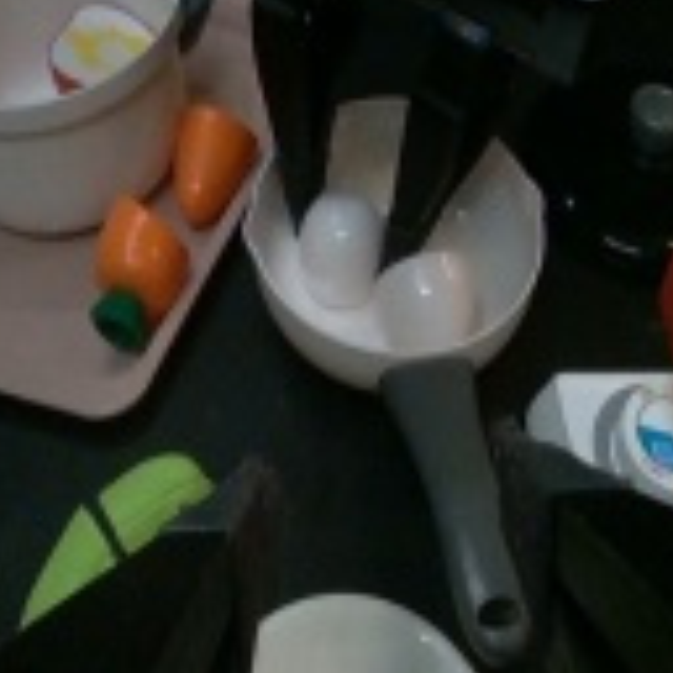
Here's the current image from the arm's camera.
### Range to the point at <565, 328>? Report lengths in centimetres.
35.6 cm.

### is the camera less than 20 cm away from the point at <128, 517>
No.

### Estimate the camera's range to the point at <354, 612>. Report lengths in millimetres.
274 mm.

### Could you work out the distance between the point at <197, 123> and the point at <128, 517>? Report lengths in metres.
0.168 m.

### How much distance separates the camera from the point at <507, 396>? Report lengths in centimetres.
33.7 cm.

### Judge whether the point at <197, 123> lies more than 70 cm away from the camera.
No.

